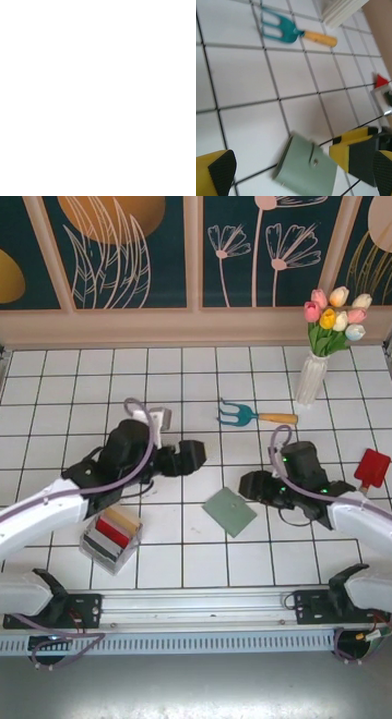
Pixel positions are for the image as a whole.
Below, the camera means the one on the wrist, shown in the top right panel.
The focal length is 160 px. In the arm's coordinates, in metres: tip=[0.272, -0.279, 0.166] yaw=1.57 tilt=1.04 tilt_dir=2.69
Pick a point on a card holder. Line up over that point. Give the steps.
Card holder: at (302, 165)
Spot straight below the gripper: (230, 165)
Offset right in the picture ≈ 0.105 m
Offset up in the picture ≈ 0.002 m
Picture right, in the arm's axes = (cos(yaw), sin(yaw)) = (cos(1.57), sin(1.57)) = (0.001, 1.000)
Picture up, in the arm's axes = (-sin(yaw), cos(yaw)) = (-1.000, 0.001)
Move = offset right · picture right + offset up · picture up = 0.105 · (0.001, 1.000) + 0.002 · (-1.000, 0.001) = (-0.002, 0.105) m
Target = tip + move = (0.272, -0.279) + (-0.002, 0.105) = (0.270, -0.174) m
Length of the move = √((-0.002)² + 0.105²) = 0.105 m
Already lined up (within 0.02 m)? 0.105 ≥ 0.02, so no
